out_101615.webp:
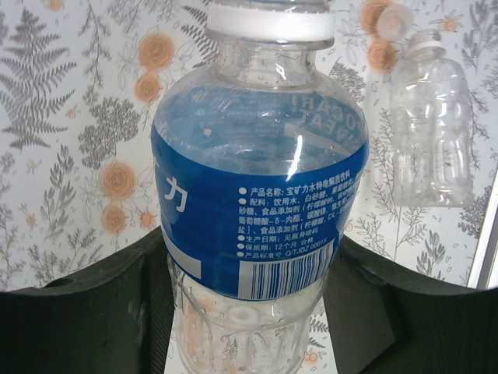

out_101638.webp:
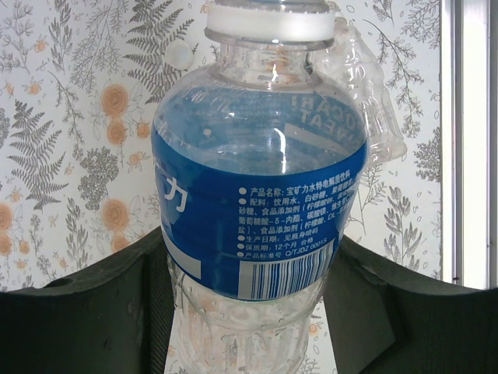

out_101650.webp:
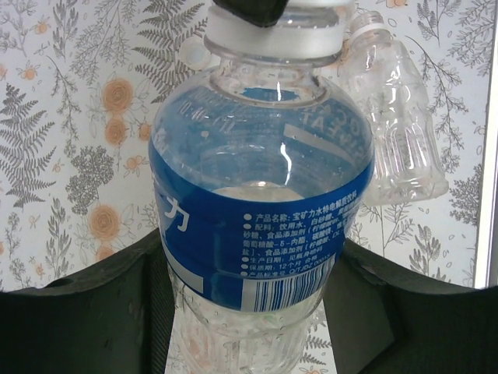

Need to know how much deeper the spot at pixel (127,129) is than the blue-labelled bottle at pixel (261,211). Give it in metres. About 0.280 meters further away.
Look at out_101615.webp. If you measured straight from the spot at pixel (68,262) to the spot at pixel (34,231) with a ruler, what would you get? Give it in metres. Approximately 0.053 meters.
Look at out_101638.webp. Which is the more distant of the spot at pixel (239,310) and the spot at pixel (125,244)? That's the spot at pixel (125,244).
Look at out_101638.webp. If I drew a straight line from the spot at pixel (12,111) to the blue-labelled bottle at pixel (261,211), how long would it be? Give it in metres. Around 0.506 meters.
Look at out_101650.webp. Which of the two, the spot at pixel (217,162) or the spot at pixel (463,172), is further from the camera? The spot at pixel (463,172), I'd say.
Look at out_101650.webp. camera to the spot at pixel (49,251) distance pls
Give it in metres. About 0.370 meters.
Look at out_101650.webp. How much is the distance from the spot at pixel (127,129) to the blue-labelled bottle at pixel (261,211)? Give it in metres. Straight line: 0.321 meters.
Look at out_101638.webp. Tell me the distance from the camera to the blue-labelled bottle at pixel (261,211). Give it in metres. It's 0.067 meters away.
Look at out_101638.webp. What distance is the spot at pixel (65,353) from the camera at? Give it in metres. Its depth is about 0.062 meters.
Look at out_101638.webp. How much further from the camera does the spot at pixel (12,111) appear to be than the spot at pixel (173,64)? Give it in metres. 0.065 meters more distance.
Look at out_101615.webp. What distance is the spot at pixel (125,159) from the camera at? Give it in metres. Around 0.332 meters.
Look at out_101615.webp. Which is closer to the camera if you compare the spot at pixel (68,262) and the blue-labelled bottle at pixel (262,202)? It looks like the blue-labelled bottle at pixel (262,202) is nearer.
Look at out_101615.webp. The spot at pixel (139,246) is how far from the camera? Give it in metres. Maybe 0.108 meters.
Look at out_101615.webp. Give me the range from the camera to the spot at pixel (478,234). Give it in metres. I'd say 0.303 meters.
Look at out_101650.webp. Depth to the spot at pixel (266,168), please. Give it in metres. 0.066 meters, roughly.
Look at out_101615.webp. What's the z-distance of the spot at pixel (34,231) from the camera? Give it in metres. 0.340 meters or so.
